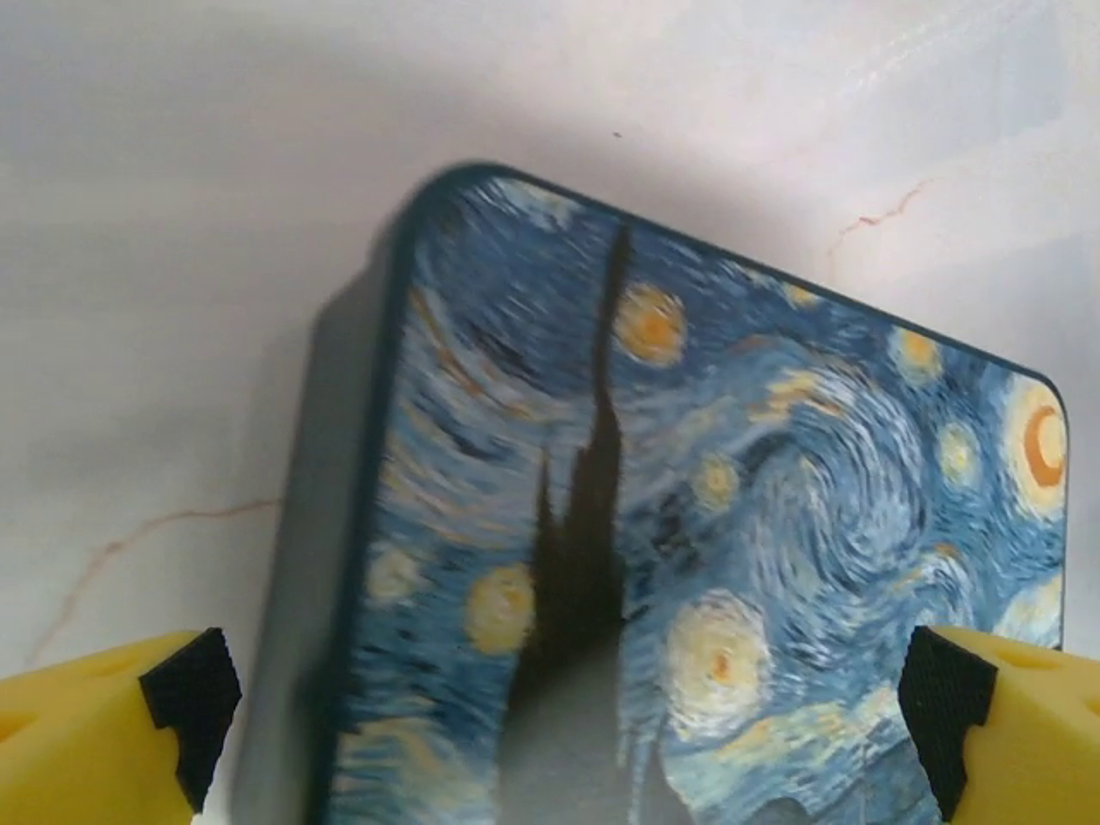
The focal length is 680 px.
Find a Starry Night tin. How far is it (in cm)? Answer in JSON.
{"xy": [636, 502], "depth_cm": 10.3}
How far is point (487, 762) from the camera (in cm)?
9.1
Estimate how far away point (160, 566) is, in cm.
13.4
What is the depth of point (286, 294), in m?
0.15
